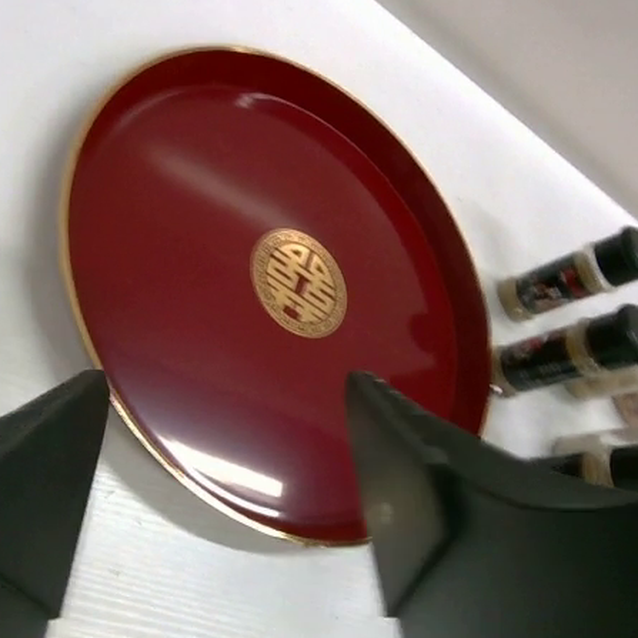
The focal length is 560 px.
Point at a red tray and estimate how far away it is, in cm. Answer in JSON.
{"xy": [260, 246], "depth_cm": 33.3}
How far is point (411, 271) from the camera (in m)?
0.405
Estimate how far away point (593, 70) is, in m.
0.558
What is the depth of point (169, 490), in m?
0.259
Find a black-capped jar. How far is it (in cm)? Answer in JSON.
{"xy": [621, 257], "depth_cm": 38.7}
